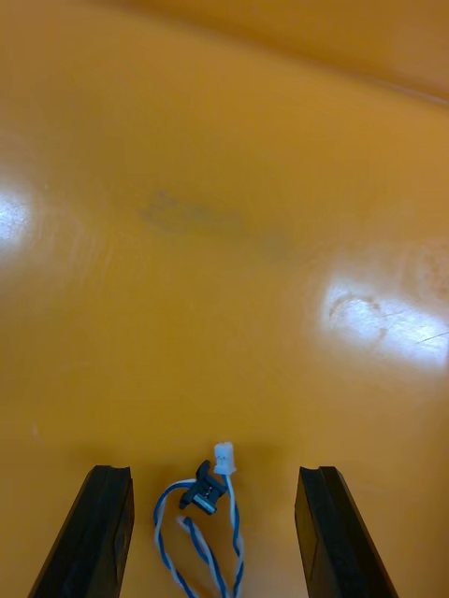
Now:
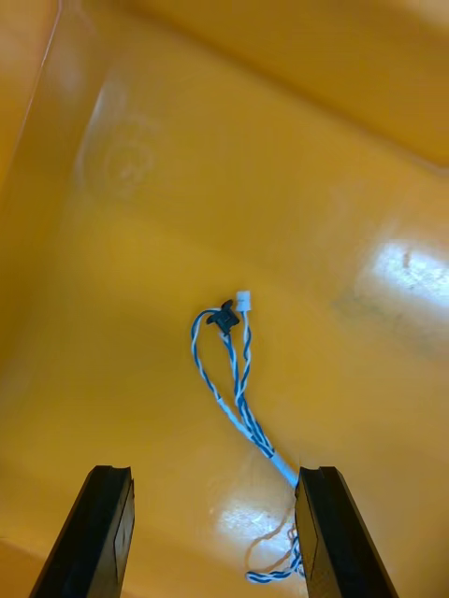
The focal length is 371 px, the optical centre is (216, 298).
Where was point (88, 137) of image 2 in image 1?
out of view
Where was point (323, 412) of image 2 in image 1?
[172, 375]
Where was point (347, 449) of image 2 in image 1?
[224, 428]
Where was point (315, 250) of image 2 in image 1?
[106, 151]
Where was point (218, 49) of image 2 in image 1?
out of view
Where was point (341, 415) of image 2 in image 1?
[200, 374]
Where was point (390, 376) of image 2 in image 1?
[250, 299]
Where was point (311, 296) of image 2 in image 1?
[115, 210]
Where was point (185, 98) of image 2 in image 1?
out of view
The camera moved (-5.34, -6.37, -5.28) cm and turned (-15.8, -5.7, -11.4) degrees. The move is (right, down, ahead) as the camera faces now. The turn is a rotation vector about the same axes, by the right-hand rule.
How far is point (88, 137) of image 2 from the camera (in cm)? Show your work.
Same point in image 1: out of view, so can't triangulate
Depth: about 15.2 cm
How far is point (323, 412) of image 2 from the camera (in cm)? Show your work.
Same point in image 1: (172, 375)
Lens distortion: small
Without the rotation = (172, 375) rotated by (15.8, 5.7, 11.4) degrees = (206, 266)
Shift in y = 266 - 412 = -146 px
Pixels from centre = 266 - 298 = -32 px
Depth = (focal length * move down - pixels from centre * move ahead) / shift = (371 * (-6.37) - (-32) * (-5.28)) / (-146) = (-2363.27 - 168.96) / (-146) = -2532.23 / (-146) = 17.3 cm
